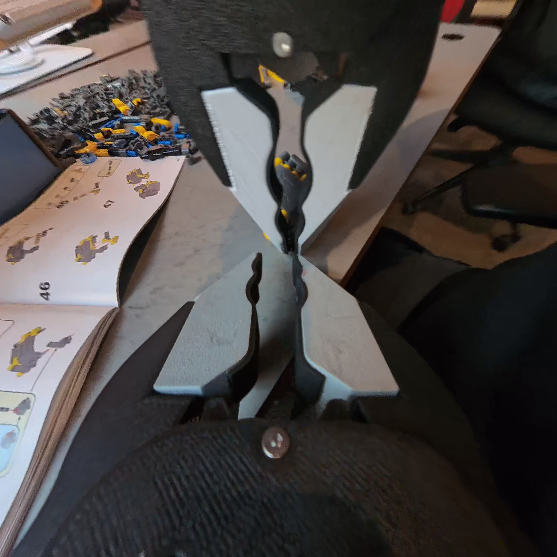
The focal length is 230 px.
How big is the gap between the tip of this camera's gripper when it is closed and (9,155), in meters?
0.26

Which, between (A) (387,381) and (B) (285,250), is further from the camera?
(B) (285,250)

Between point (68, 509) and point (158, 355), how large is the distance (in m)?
0.04

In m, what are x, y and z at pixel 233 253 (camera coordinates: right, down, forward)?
(-0.035, -0.019, 0.180)

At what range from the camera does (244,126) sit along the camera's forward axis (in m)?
0.10

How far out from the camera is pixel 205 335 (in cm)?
8.0

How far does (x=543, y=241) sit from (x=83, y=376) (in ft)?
4.93

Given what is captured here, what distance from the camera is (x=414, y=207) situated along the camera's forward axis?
41.95 inches

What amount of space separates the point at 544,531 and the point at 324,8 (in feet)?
0.59

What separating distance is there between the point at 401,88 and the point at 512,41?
3.432ft

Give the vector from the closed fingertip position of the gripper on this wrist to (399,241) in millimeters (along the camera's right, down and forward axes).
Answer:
(168, -36, 172)

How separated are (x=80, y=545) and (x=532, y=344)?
0.558ft

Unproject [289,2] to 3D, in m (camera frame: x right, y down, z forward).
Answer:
(0.003, -0.076, 0.065)

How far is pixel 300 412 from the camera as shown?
12.6 centimetres

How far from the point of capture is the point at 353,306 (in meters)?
0.09

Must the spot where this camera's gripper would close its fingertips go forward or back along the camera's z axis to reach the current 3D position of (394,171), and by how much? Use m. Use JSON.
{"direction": "forward", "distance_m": 0.070}

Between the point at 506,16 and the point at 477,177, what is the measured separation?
453 mm

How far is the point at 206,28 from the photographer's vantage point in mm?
71

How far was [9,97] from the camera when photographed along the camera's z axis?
14.33 inches

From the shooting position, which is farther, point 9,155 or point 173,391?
point 9,155

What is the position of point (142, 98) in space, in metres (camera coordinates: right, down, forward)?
(-0.187, -0.248, 0.321)

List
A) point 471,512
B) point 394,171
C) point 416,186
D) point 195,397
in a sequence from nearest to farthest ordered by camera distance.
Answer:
point 471,512, point 195,397, point 394,171, point 416,186

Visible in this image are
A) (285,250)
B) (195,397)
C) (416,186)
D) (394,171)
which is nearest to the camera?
(195,397)

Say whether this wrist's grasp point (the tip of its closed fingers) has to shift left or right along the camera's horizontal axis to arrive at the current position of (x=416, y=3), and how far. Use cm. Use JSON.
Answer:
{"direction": "right", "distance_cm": 3.8}

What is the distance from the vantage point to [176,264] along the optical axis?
0.18 m

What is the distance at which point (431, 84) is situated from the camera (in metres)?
0.31

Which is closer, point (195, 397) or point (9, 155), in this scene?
point (195, 397)
